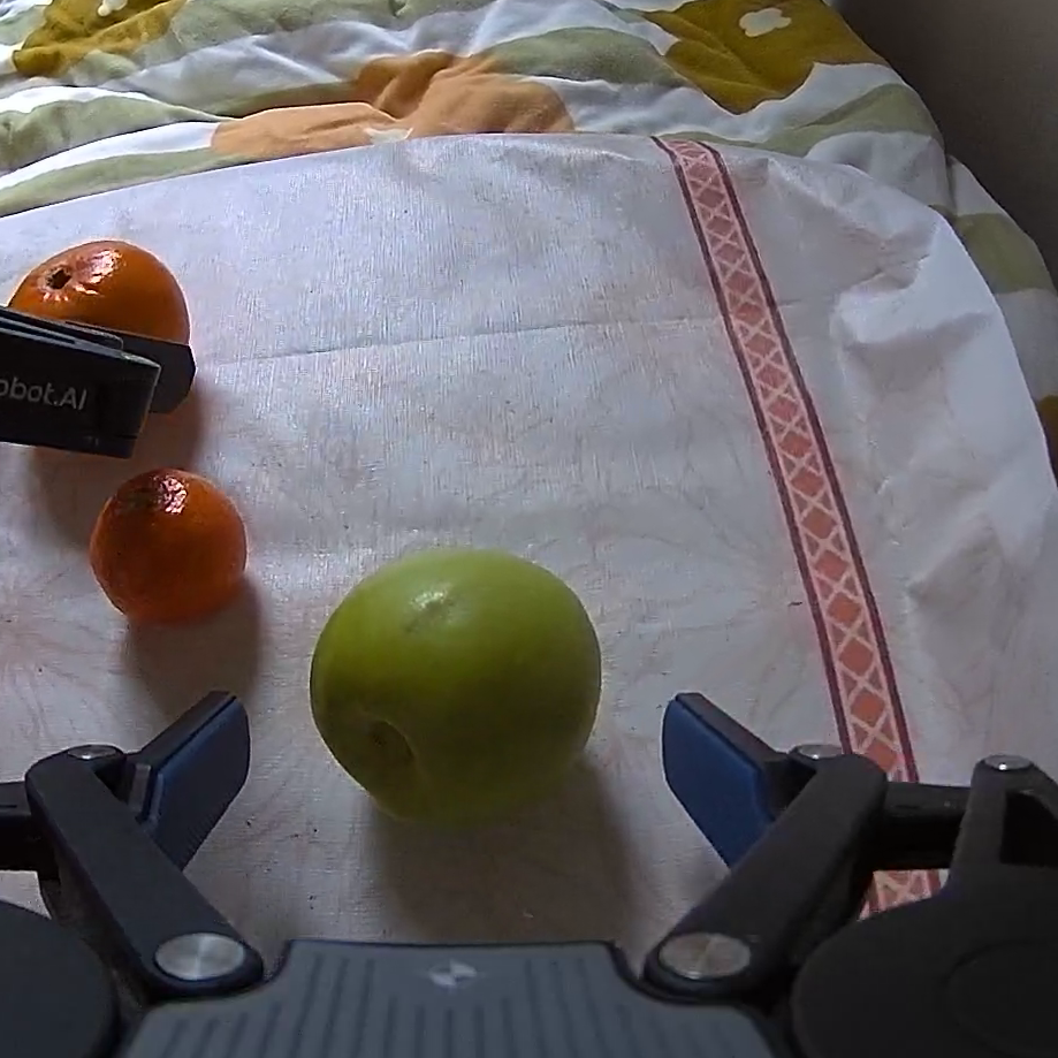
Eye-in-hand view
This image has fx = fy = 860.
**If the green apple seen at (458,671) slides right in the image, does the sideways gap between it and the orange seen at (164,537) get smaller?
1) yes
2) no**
2

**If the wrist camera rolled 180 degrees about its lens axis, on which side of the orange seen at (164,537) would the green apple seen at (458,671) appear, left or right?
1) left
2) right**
1

